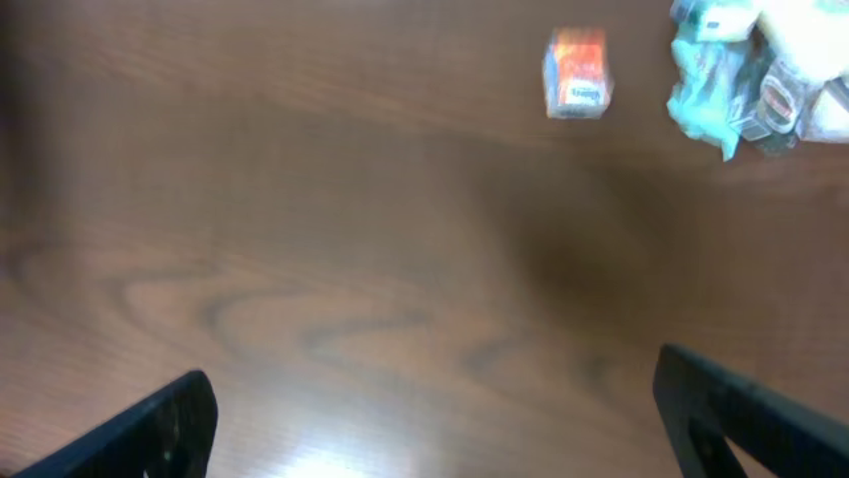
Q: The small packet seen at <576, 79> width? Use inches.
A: approximately 2.4 in
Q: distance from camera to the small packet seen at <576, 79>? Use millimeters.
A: approximately 410 mm
